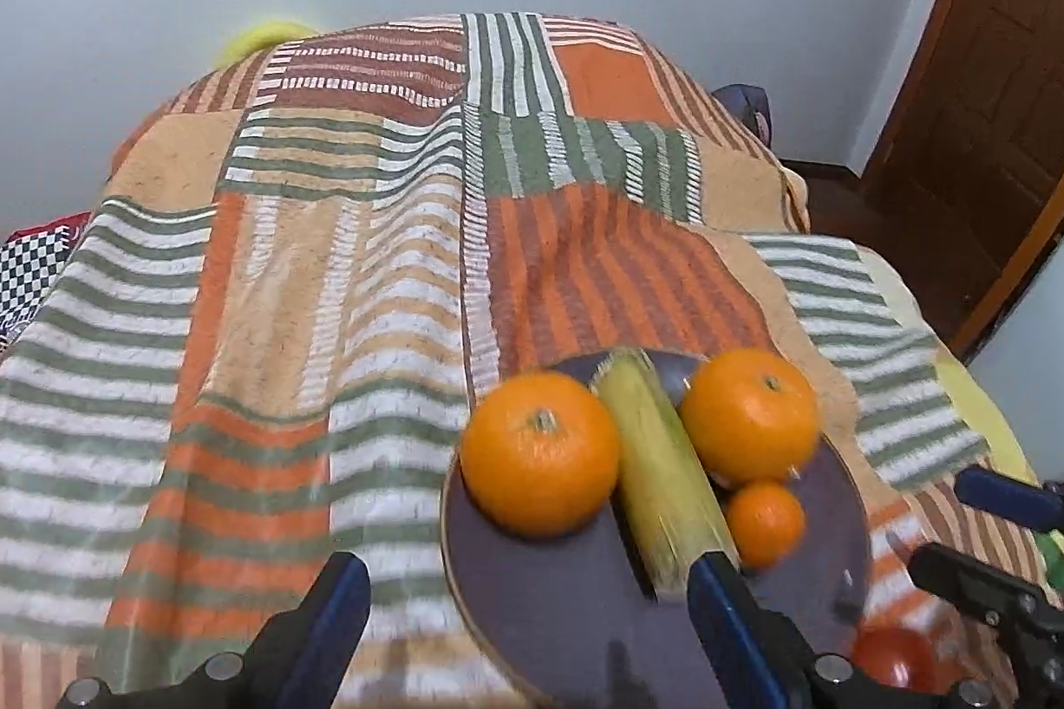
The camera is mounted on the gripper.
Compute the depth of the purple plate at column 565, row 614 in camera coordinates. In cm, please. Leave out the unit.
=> 19.6
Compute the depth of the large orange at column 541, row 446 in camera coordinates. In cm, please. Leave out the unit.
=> 19.2
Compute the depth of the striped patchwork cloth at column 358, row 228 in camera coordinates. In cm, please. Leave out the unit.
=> 33.5
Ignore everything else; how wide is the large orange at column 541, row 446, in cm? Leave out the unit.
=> 6.1
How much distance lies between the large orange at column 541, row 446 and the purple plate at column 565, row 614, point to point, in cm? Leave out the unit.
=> 6.6
